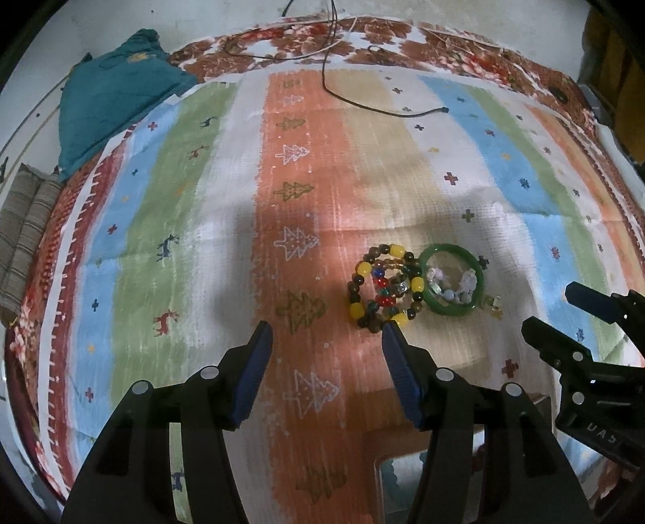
<question>In this picture, how far from the camera is the spot at pixel <365, 404>, in centimetres?</question>
<answer>17.1cm</answer>
<question>Calculate the distance from the spot at pixel <365, 404> to the spot at pixel <492, 153>. [centimetres]</question>
<answer>37.8cm</answer>
<question>From this vantage point, how far off is the spot at pixel <406, 114>, in centimetres?</question>
<answer>31.9cm</answer>
